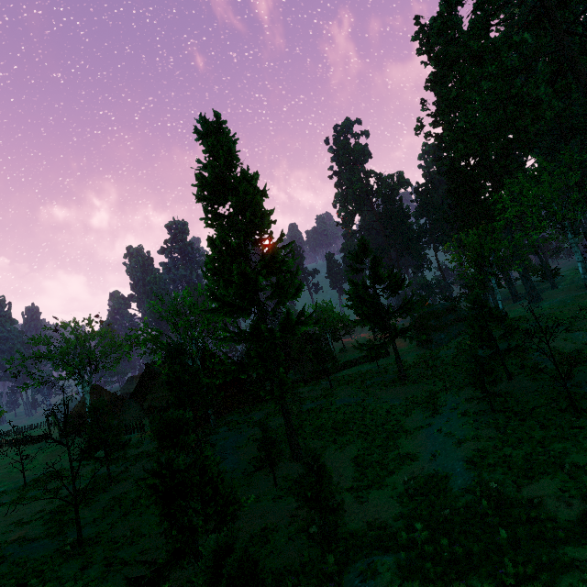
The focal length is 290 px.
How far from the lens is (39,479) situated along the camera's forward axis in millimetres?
26562

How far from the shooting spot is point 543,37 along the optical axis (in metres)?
34.8

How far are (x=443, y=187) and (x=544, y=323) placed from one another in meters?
62.7

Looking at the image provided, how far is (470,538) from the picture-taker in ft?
28.6

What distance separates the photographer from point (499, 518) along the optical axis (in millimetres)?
9273

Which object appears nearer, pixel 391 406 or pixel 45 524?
pixel 45 524

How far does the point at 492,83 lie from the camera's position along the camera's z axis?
32.7 meters

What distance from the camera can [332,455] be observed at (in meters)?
19.3

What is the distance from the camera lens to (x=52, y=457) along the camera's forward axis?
113ft

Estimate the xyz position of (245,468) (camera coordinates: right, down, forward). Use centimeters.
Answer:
(-322, 1168, 1962)

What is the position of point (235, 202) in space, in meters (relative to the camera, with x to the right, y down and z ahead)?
(-3.87, -6.06, 19.48)

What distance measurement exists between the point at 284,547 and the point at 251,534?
2.02 m

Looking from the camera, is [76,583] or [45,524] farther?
[45,524]

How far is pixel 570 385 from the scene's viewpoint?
1600 cm

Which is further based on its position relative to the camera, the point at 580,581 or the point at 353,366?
the point at 353,366

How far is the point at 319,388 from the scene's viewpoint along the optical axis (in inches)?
1307

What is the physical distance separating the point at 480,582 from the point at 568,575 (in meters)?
1.84

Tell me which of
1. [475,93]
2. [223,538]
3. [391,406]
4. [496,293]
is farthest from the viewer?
[475,93]

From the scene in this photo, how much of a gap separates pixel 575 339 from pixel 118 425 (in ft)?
114

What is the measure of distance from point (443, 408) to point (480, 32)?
4162cm

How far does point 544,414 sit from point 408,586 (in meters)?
11.9

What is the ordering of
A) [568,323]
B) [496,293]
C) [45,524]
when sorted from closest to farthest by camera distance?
[45,524]
[568,323]
[496,293]

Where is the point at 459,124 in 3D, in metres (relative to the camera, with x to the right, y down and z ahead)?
(20.91, -21.37, 37.06)
